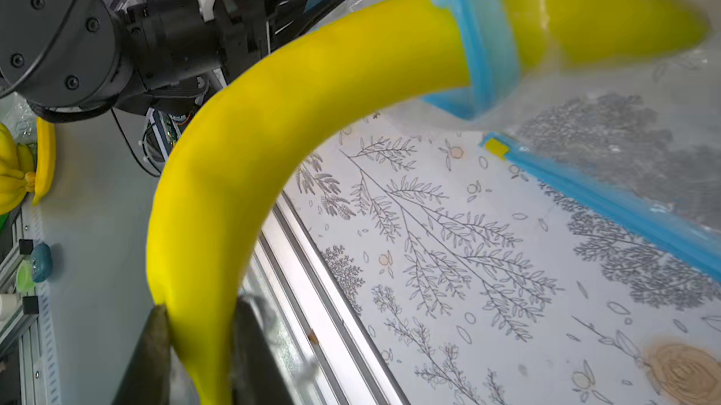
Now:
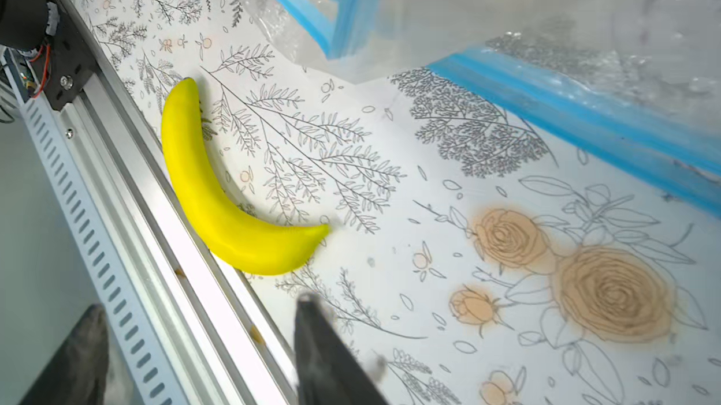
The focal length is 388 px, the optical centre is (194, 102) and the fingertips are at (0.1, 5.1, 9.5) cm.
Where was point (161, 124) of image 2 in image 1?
[301, 199]
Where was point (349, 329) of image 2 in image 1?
out of view
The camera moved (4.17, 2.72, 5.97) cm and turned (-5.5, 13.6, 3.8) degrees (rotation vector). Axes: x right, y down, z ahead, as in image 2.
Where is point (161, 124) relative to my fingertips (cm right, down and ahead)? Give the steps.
In image 1: (301, 199)
Lens distortion: small
Without the rotation = (301, 199) rotated by (5.5, -13.6, -3.8) degrees = (210, 153)
Disparity in x = 210 − 161 = 49 px
Pixels from centre = 210 − 194 = 16 px
Depth = (focal length × move right − pixels from centre × move ahead) / disparity = (388 × 4.17 − 16 × 5.97) / 49 = (1617.96 − 95.52) / 49 = 1522.44 / 49 = 31.1 cm
Right of the camera ≈ -2.6 cm
Down from the camera ≈ 1.6 cm
From the fingertips = (right, down, depth) − fingertips = (-2.6, 1.6, 31.1) − (0.1, 5.1, 9.5) = (-2.7, -3.5, 21.6) cm
If I closed now, would that point be between the fingertips? no
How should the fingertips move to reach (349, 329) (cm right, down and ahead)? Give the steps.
In image 1: out of view, so can't triangulate
Estimated depth ≈ 23.5 cm
Right of the camera ≈ 9.3 cm
Down from the camera ≈ 12.8 cm
From the fingertips = (right, down, depth) − fingertips = (9.3, 12.8, 23.5) − (0.1, 5.1, 9.5) = (9.2, 7.7, 14.0) cm
If I closed now, would that point be between the fingertips? no
